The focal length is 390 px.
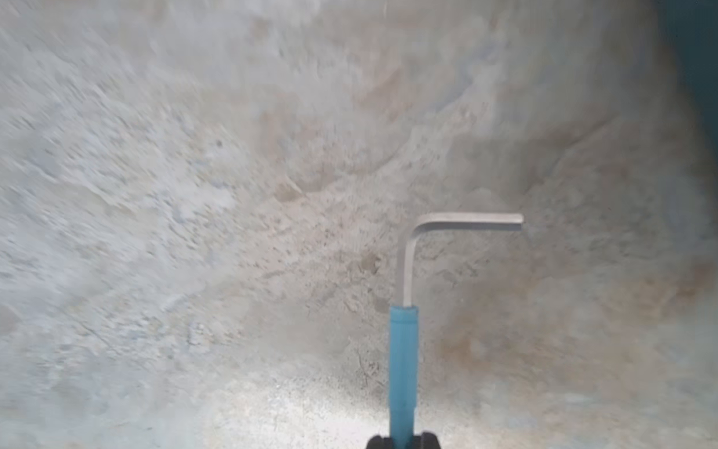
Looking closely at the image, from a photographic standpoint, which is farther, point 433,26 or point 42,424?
point 42,424

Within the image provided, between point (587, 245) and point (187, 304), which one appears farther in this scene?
point (187, 304)

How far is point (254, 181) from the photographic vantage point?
0.441ft

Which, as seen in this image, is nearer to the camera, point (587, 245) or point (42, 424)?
point (587, 245)

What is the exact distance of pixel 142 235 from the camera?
0.141 meters

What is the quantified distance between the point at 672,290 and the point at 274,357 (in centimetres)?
13.2

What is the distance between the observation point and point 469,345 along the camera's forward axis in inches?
4.96

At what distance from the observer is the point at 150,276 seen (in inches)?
5.58

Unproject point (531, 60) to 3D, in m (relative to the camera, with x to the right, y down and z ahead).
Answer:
(0.055, -0.048, 0.118)

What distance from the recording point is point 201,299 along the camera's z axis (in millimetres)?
139

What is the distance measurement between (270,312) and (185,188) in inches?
1.89

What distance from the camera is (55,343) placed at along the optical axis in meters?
0.148

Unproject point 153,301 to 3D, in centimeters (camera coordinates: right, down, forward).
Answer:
(-6.8, 2.4, 14.2)

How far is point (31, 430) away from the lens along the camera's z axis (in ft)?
0.495

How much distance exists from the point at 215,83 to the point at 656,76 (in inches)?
5.56

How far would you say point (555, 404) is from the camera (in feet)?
0.402

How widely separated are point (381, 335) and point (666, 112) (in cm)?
11.2
